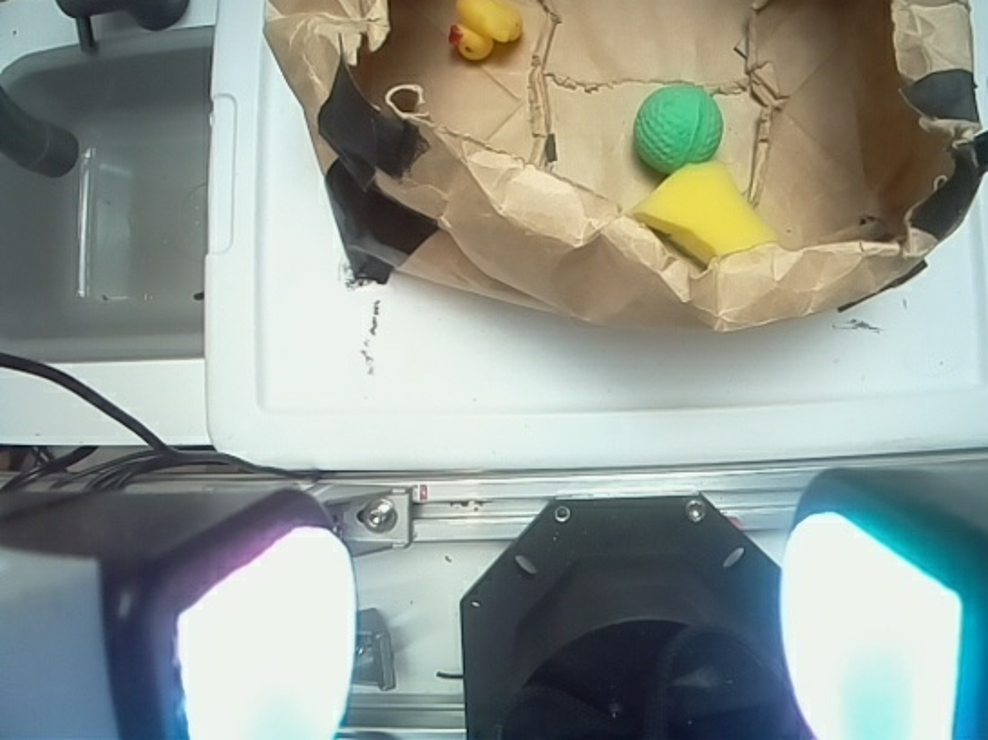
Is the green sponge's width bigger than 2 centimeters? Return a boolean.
True
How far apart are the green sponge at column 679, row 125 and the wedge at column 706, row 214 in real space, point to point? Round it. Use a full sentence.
The Euclidean distance from the green sponge to the wedge measures 4 centimeters.
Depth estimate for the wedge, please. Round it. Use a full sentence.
The camera sees the wedge at a depth of 26 centimeters.
